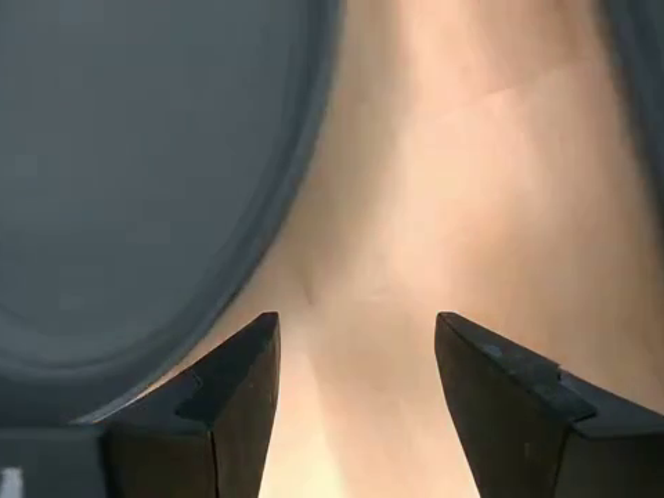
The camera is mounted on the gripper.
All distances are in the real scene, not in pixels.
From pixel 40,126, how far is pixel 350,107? 12.1 cm
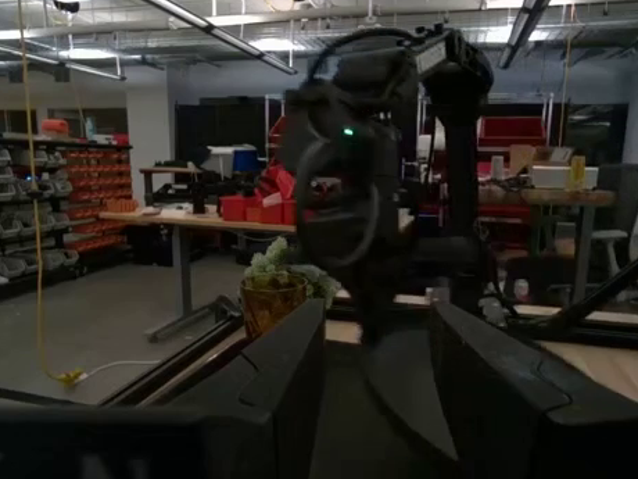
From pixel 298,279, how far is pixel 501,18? 444.3 cm
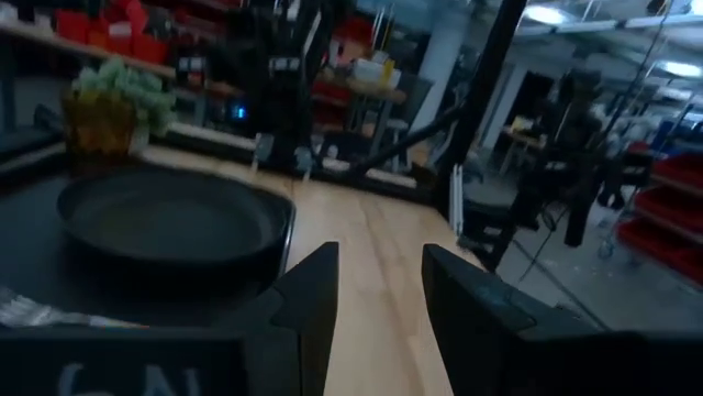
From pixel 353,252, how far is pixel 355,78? 177.0 cm
